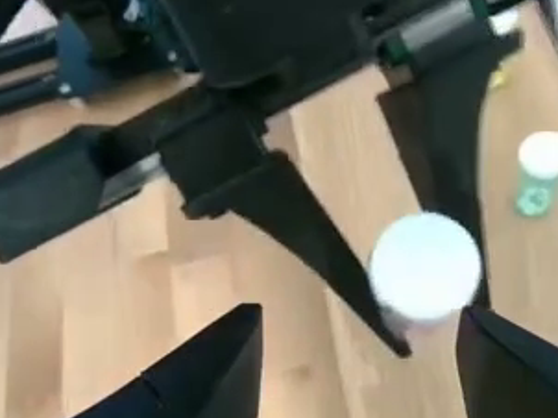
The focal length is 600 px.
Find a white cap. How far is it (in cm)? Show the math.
Pixel: (425, 263)
Edges: (374, 292), (475, 242)
Size in pixels = √((475 − 374)² + (292 − 242)²) = 113 px
Real size ≈ 2.8 cm
Depth = focal length × real size / size in pixels = 600 × 2.8 / 113 = 14.9 cm
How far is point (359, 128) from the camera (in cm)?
43.2
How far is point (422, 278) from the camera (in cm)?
14.7
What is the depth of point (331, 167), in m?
0.423
